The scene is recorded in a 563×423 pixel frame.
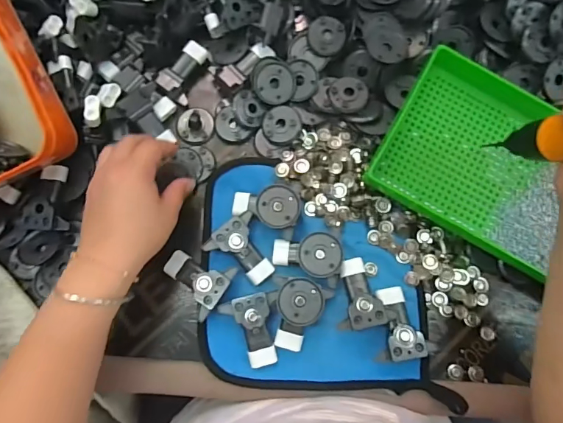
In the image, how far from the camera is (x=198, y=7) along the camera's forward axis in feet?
1.437

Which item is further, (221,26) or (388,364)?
(221,26)

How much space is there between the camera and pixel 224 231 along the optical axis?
39.8 cm

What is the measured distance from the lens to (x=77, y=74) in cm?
43.6

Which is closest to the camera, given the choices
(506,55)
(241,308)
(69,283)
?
(69,283)

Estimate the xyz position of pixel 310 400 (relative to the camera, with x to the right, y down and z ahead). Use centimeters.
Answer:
(2.6, 16.8, 37.8)

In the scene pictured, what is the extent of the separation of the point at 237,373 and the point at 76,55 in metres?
0.361

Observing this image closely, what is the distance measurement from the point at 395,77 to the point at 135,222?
0.302 metres

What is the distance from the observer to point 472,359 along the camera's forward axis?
408mm

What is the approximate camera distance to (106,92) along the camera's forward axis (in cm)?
40.6

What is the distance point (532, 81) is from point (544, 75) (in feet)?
0.036

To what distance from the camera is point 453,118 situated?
1.388 feet

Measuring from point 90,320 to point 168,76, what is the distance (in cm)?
26.2

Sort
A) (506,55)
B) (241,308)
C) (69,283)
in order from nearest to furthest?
1. (69,283)
2. (241,308)
3. (506,55)

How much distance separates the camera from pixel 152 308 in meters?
0.406

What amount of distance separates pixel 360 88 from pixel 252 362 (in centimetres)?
28.9

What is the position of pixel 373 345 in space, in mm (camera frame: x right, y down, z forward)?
(84, 123, 391)

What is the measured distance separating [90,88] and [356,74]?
281mm

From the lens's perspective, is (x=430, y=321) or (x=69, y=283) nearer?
(x=69, y=283)

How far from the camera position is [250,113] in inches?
17.38

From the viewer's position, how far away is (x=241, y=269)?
1.315ft

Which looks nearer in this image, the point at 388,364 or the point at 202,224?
the point at 388,364

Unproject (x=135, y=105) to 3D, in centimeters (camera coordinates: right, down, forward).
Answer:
(-14.8, -10.8, 41.8)
